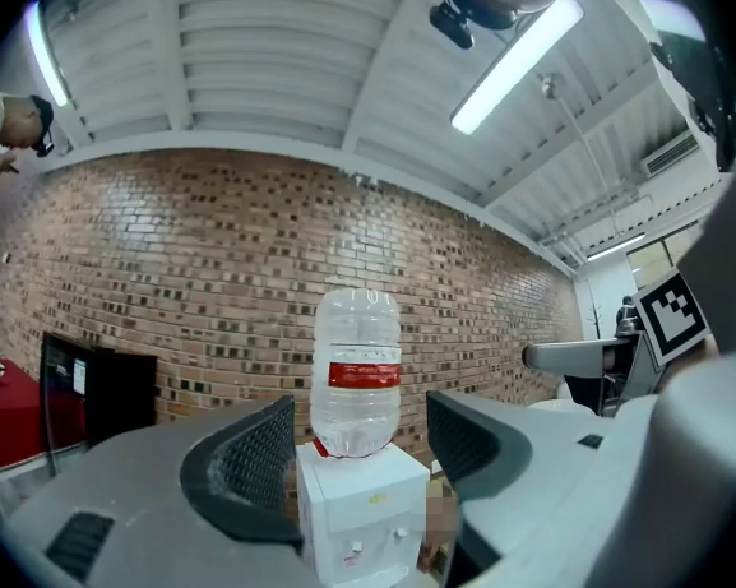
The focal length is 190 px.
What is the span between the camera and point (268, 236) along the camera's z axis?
0.977m

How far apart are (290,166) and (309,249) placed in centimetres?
69.0

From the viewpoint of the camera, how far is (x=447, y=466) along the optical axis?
67 millimetres

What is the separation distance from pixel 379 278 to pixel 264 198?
86.4 cm

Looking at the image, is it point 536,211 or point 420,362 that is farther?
point 536,211

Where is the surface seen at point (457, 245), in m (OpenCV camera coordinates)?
(0.782, -0.429, 1.588)

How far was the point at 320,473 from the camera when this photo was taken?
330 mm

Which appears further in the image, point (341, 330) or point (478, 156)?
point (478, 156)

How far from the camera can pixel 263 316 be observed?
2.828 feet

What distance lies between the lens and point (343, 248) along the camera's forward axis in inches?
44.75

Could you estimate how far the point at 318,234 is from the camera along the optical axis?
109.7 centimetres

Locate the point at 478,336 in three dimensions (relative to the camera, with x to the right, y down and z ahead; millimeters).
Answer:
(881, 330, 1390)

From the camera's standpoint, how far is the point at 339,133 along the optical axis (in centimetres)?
140.1

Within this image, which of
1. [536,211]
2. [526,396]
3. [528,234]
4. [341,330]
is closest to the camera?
[341,330]

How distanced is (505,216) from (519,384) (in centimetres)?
228.2

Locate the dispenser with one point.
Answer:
[356, 526]

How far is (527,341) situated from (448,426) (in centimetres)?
238.8

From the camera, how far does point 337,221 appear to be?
3.851 feet
